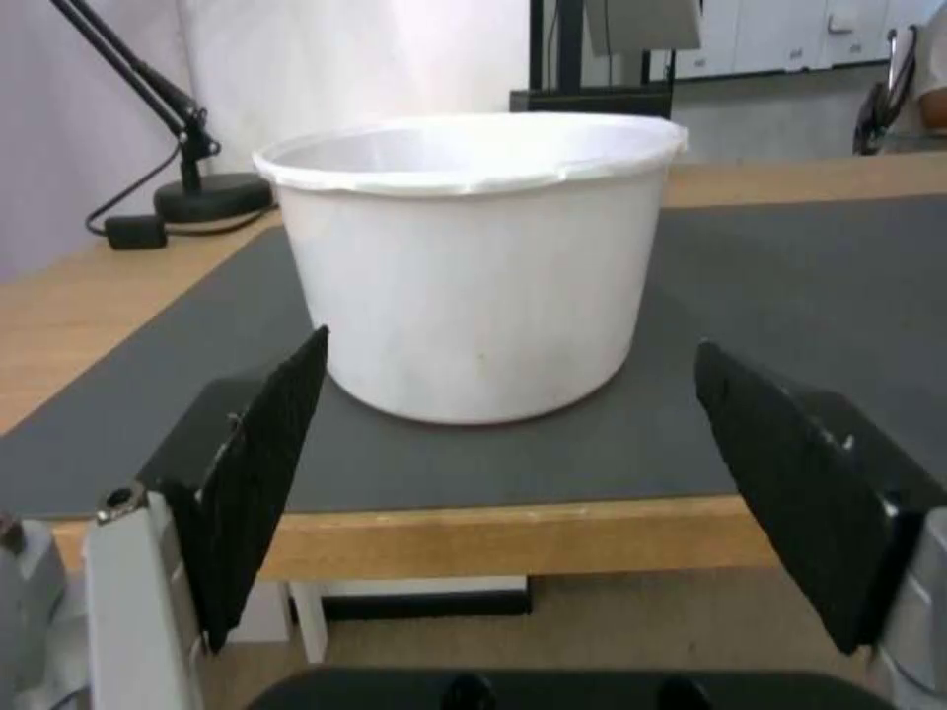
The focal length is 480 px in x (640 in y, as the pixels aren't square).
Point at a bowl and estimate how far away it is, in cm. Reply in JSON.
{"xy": [473, 265], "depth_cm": 19.8}
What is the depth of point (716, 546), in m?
0.194
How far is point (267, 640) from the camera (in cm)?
107.4
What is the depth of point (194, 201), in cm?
59.5
